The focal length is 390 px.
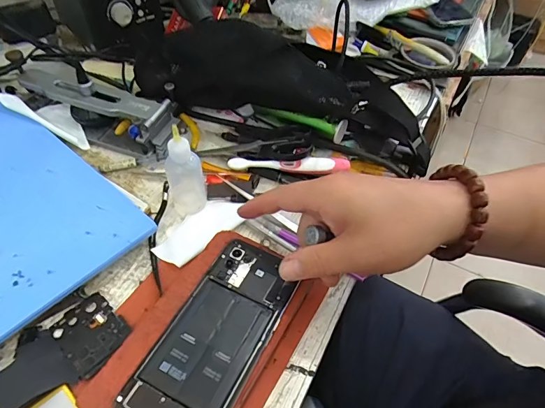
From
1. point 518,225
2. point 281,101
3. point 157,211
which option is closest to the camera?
point 518,225

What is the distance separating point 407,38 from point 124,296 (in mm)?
581

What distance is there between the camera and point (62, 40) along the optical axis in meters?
0.62

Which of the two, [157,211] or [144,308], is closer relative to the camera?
[144,308]

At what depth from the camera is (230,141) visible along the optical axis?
492 millimetres

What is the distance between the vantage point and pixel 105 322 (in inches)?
13.04

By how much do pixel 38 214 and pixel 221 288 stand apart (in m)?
0.21

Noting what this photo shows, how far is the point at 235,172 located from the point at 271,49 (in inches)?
5.84

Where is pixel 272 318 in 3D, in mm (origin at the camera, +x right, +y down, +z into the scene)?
(0, 89, 303)

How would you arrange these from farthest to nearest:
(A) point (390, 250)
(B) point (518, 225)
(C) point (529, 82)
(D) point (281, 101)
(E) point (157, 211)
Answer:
(C) point (529, 82), (D) point (281, 101), (E) point (157, 211), (B) point (518, 225), (A) point (390, 250)

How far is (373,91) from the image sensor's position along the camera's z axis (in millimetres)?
458

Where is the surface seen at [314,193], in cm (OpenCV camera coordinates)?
(3.1, -0.7, 28.9)

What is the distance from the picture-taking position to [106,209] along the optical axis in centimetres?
38.9

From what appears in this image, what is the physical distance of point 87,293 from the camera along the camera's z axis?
35.4 centimetres

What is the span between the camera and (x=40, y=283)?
0.33 metres

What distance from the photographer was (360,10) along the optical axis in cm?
59.8

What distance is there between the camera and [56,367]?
0.31 metres

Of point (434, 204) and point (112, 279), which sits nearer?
point (434, 204)

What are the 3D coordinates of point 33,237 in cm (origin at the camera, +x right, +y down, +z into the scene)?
(-22.3, 3.2, 36.6)

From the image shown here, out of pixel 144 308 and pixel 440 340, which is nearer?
pixel 144 308

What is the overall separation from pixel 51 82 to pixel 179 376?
0.41 metres

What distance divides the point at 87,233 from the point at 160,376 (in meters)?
0.16

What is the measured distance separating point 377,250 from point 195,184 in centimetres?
20.5
